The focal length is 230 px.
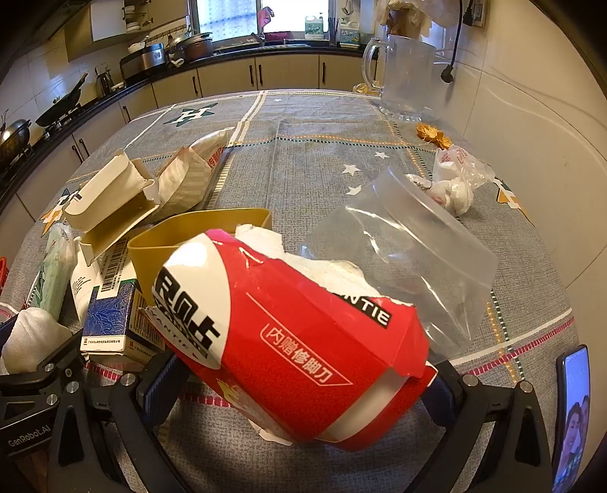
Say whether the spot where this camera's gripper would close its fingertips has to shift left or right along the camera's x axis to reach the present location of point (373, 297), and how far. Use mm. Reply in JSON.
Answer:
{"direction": "right", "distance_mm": 22}

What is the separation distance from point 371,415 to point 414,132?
1.134 ft

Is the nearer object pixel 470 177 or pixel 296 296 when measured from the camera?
pixel 296 296

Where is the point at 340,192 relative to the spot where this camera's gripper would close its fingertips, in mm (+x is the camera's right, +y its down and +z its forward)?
(32, -92, 49)

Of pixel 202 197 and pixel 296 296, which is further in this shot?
pixel 202 197

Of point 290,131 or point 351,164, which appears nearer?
point 351,164

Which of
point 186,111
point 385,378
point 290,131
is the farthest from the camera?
point 186,111

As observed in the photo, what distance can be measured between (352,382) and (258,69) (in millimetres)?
1505

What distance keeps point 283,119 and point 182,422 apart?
0.336m

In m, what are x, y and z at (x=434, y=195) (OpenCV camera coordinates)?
(0.096, -0.047, 0.140)

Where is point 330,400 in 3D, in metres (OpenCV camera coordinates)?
(0.008, 0.036, 0.053)

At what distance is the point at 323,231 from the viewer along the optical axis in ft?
0.491

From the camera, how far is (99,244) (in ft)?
0.278

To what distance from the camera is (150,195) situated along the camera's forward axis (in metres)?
0.098

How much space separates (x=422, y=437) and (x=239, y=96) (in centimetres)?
54.4

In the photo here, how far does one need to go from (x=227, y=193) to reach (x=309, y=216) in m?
0.072

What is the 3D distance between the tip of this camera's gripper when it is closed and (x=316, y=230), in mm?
63

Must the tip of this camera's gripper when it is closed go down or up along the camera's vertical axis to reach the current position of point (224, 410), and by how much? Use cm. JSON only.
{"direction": "down", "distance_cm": 3.4}

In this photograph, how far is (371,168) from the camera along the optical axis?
0.662 ft

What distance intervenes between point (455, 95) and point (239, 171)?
63.3 cm

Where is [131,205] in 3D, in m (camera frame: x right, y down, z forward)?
(-0.089, -0.030, 0.097)

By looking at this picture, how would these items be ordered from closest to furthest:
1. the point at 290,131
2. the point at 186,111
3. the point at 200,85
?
the point at 290,131
the point at 186,111
the point at 200,85

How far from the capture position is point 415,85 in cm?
25.8

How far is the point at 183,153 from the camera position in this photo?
0.486 ft

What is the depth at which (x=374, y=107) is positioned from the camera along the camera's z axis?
0.329m

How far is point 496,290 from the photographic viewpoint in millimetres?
123

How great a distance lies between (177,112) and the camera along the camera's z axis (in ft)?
1.135
